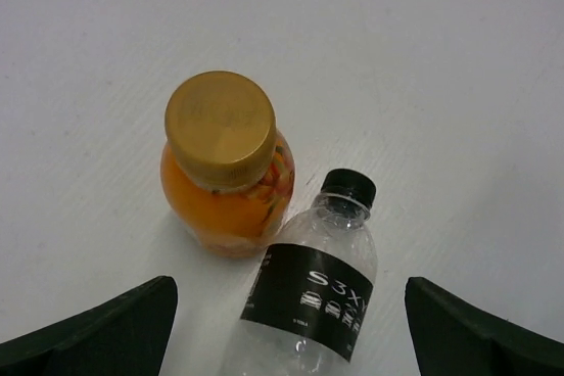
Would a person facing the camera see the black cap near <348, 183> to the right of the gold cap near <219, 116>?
No.
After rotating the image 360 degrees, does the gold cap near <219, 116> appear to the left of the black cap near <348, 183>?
Yes.
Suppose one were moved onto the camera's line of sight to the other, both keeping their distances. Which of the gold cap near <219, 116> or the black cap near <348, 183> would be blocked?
The black cap.
